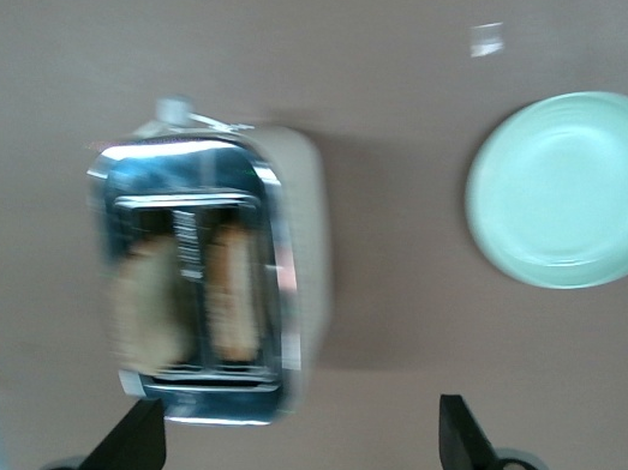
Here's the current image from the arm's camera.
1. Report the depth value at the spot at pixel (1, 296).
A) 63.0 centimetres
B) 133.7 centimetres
A)
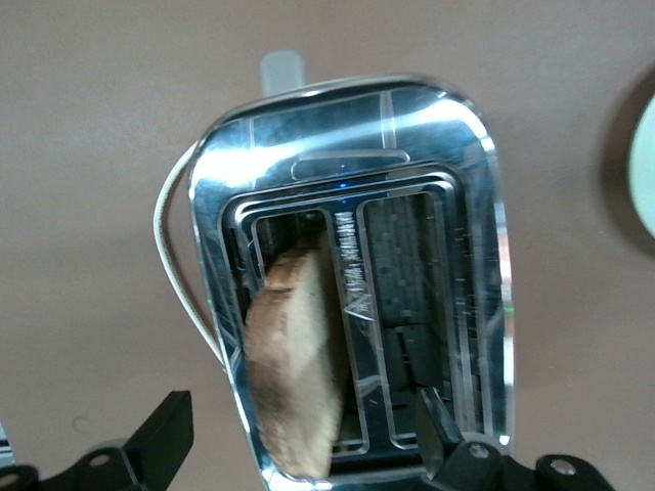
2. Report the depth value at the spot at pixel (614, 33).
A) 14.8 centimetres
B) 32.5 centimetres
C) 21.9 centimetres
B)
